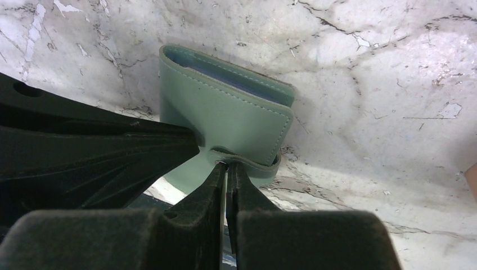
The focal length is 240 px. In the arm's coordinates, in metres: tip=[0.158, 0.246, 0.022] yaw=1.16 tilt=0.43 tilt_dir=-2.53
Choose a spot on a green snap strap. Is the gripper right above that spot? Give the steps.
Green snap strap: pixel (221, 100)
Going straight down, the gripper lands at: (240, 147)
Offset right in the picture ~ -0.002 m
Offset up in the picture ~ 0.045 m
Picture right, in the arm's axes = (cos(yaw), sin(yaw)) = (cos(1.16), sin(1.16)) = (0.399, 0.917)
Picture up, in the arm's axes = (-sin(yaw), cos(yaw)) = (-0.917, 0.399)
Move = offset right * picture right + offset up * picture up = -0.002 * (0.399, 0.917) + 0.045 * (-0.917, 0.399) = (-0.042, 0.016) m
New position = tip + move = (0.158, 0.246) + (-0.042, 0.016) = (0.116, 0.262) m
Length of the move = sqrt((-0.042)**2 + 0.016**2) = 0.045 m
Lined up (within 0.02 m)? 0.045 >= 0.02, so no
